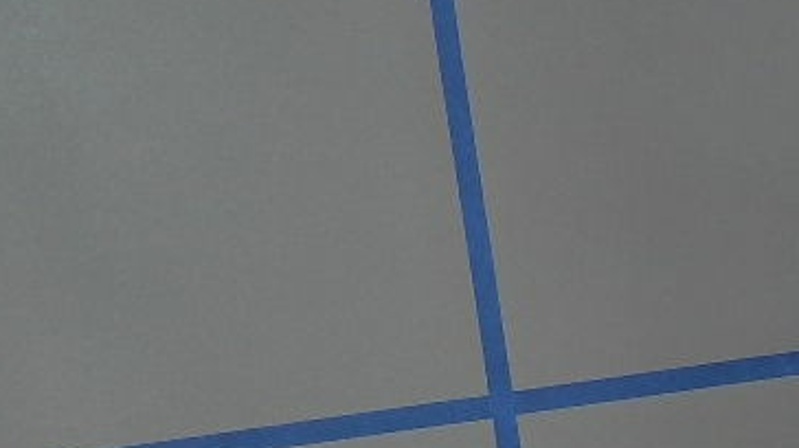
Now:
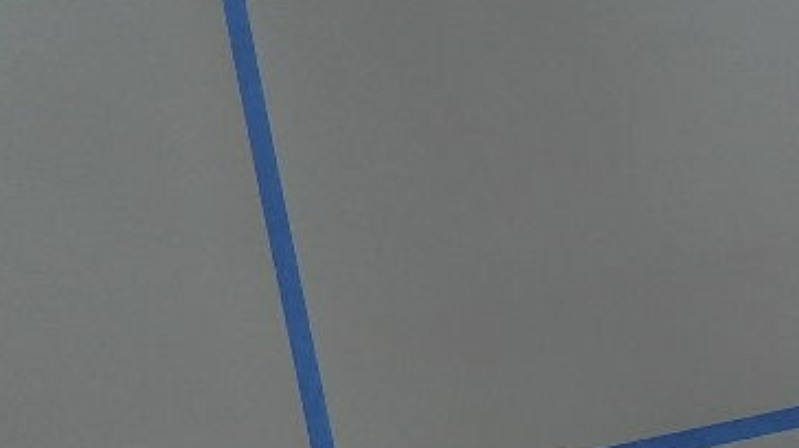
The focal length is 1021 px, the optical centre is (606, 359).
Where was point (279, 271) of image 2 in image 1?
[455, 142]
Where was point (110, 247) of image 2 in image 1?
[283, 108]
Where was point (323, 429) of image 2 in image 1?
[493, 313]
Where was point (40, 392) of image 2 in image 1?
[209, 256]
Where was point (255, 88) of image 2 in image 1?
out of view
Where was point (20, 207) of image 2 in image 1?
[193, 61]
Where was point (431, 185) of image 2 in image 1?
[619, 57]
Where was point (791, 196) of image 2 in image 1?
out of view
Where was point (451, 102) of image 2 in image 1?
out of view
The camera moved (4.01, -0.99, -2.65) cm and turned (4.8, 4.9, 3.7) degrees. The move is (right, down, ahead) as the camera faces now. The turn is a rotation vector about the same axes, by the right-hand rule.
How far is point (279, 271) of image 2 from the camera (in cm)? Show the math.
In image 1: (455, 142)
Lens distortion: small
Corrected for the turn = (455, 142) rotated by (-4.8, -4.9, -3.7) degrees = (356, 240)
Parallax in x = 356 - 279 = 77 px
Pixels from centre = 356 - 606 = -250 px
Depth = (focal length · move right - pixels from centre · move ahead) / parallax = (1021 · 4.01 - (-250) · (-2.65)) / 77 = (4094.21 - 662.5) / 77 = 3431.71 / 77 = 44.6 cm
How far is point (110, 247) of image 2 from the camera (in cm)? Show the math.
In image 1: (283, 108)
Lens distortion: small
Corrected for the turn = (283, 108) rotated by (-4.8, -4.9, -3.7) degrees = (177, 215)
Parallax in x = 177 - 110 = 67 px
Pixels from centre = 177 - 606 = -429 px
Depth = (focal length · move right - pixels from centre · move ahead) / parallax = (1021 · 4.01 - (-429) · (-2.65)) / 67 = (4094.21 - 1136.85) / 67 = 2957.36 / 67 = 44.1 cm
